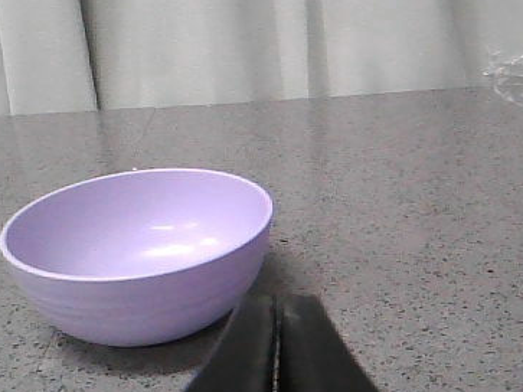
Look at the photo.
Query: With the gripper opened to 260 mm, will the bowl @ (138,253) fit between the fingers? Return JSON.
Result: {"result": true}
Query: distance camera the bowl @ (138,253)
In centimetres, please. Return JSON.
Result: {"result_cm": 40.6}
